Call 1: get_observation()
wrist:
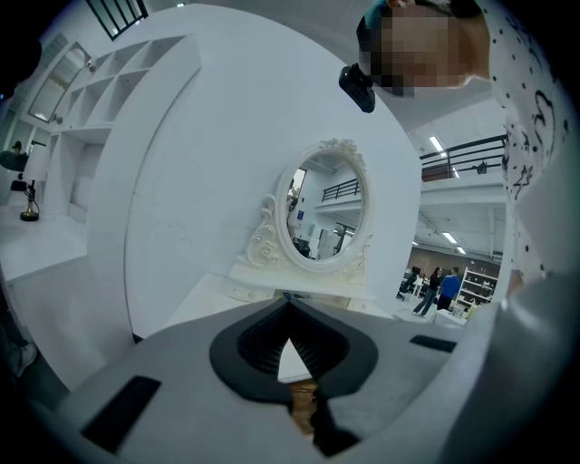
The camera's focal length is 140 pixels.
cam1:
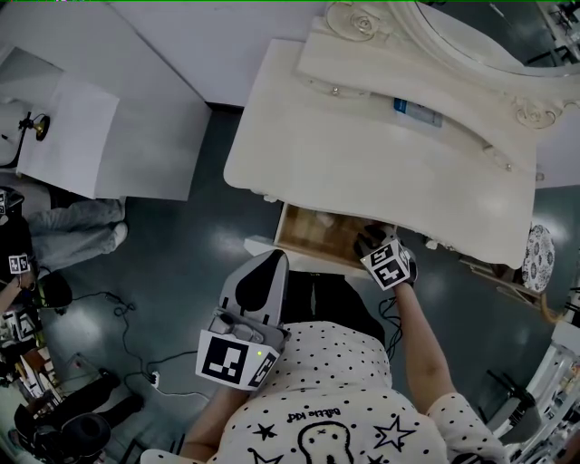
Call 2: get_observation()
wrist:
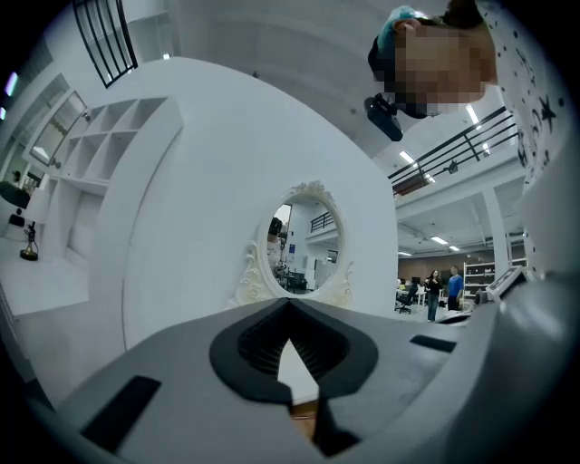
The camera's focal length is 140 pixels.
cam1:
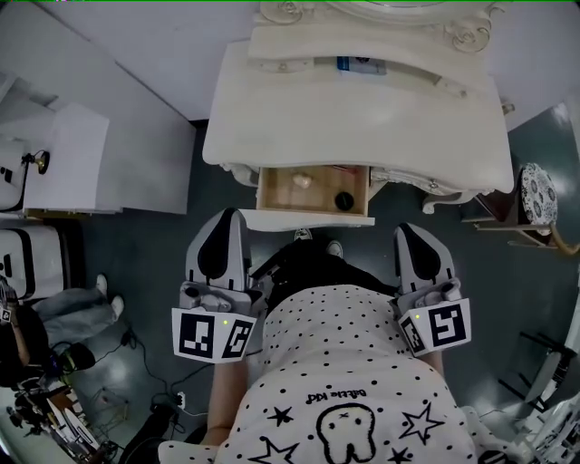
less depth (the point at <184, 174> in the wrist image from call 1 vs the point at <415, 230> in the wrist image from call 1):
The point at <184, 174> in the wrist image from call 1.
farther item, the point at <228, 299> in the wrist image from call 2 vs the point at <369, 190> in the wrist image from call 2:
The point at <369, 190> in the wrist image from call 2.
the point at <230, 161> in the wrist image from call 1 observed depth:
55.4cm.
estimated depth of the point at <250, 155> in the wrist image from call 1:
57.1cm.
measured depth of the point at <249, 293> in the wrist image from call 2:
59.1cm.
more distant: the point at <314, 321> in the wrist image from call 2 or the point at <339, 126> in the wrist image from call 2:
The point at <339, 126> in the wrist image from call 2.
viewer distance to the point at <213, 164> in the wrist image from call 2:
69.6cm.
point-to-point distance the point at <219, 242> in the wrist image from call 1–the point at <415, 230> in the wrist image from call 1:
144.0cm.
